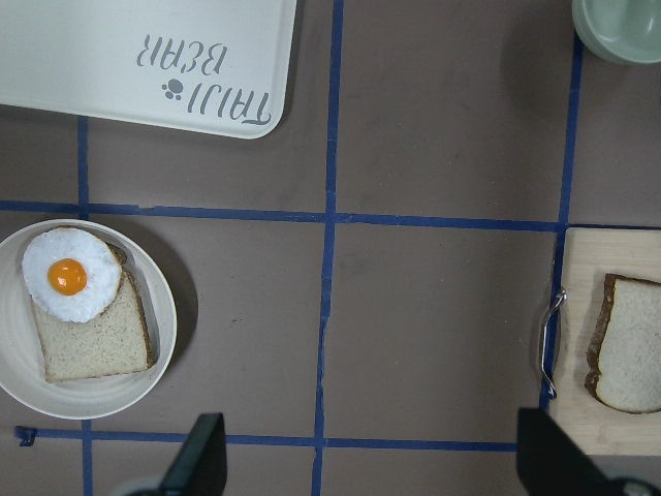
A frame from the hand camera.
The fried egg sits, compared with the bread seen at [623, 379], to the left in the photo.
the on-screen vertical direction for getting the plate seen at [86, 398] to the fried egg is up
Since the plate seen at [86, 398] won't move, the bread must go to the left in the image to meet it.
